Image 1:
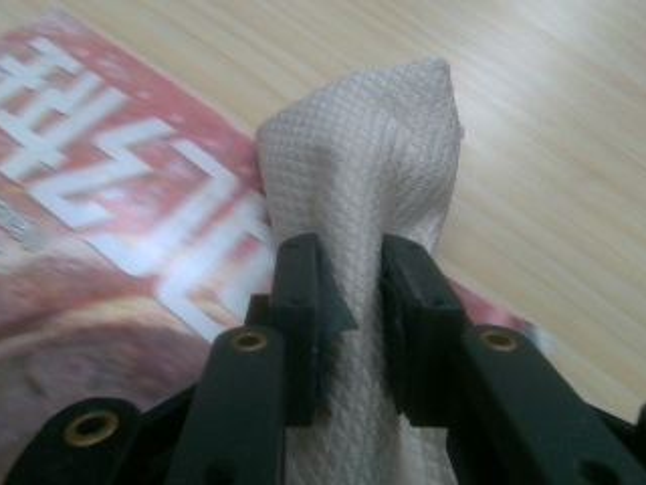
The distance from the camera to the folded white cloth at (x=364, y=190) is 93mm.
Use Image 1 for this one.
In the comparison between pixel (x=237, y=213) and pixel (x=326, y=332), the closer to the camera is pixel (x=326, y=332).
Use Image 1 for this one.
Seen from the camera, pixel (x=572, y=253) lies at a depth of 147mm.
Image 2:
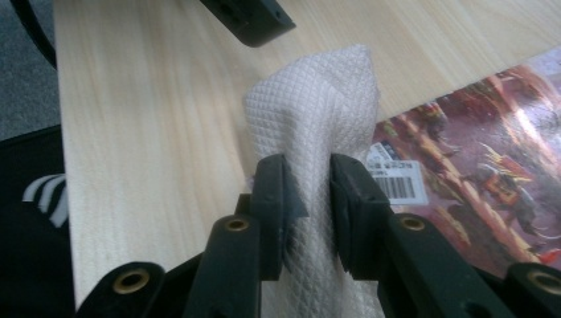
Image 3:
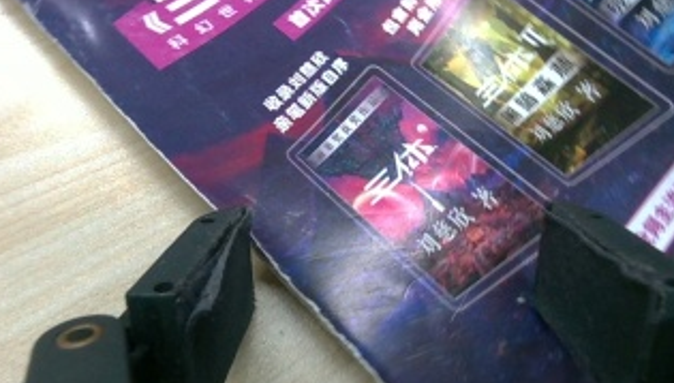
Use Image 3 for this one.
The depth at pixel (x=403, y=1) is 145mm.
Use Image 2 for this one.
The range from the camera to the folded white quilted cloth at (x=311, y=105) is 96mm.
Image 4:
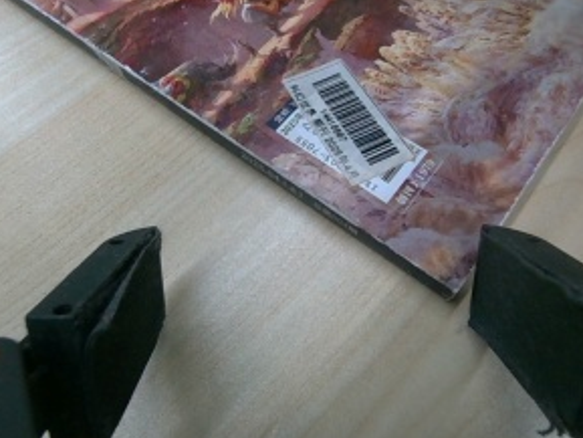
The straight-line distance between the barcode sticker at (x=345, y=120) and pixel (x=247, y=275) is 52mm.
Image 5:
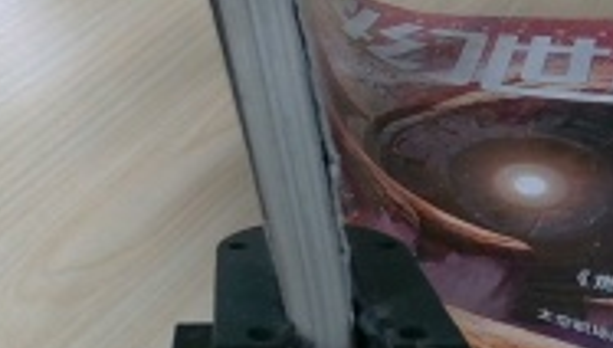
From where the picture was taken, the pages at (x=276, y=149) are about 76mm away.
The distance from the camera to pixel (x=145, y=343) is 197mm.
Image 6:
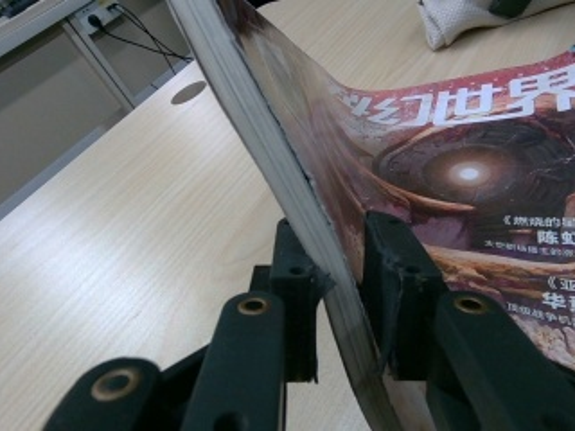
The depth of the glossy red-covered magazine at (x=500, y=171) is 203mm.
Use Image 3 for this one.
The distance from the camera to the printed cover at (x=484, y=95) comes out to 126mm.
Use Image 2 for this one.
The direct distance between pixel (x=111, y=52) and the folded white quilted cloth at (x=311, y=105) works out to 120mm.
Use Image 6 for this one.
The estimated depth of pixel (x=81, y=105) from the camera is 1947mm.
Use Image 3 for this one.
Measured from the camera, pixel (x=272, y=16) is 149mm away.
